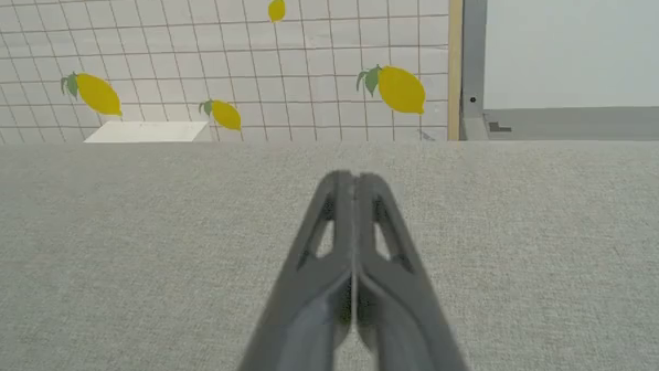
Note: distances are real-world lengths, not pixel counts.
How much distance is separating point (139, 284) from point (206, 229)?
58 millimetres

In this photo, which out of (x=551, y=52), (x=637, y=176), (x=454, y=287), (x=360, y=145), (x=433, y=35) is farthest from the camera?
(x=551, y=52)

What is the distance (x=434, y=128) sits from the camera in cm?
96.9

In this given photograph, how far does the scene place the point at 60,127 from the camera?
1122mm

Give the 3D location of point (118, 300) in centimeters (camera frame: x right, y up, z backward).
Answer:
(-11.7, -6.4, -30.8)

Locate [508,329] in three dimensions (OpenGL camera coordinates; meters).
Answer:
(0.085, -0.068, -0.263)

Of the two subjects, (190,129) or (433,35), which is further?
(190,129)

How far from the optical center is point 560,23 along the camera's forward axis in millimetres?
993

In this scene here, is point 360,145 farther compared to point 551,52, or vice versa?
point 551,52

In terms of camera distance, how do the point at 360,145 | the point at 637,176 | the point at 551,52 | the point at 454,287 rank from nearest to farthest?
1. the point at 454,287
2. the point at 637,176
3. the point at 360,145
4. the point at 551,52

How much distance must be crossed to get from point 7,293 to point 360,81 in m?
0.71

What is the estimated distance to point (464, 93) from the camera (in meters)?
1.08

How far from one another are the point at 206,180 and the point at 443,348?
0.37 meters

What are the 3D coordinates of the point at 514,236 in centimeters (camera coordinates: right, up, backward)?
(11.0, -3.0, -32.3)

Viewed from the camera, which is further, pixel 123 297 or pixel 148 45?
pixel 148 45

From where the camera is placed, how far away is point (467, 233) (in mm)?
329

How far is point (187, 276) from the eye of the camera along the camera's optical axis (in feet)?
1.04

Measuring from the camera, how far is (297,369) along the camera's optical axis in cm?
6.8

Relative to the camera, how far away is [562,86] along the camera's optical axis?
1057mm

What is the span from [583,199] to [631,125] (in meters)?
0.86

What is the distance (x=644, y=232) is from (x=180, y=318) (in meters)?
0.27

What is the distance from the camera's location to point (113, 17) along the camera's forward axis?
0.96 metres

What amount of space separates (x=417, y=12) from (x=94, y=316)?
0.72 meters
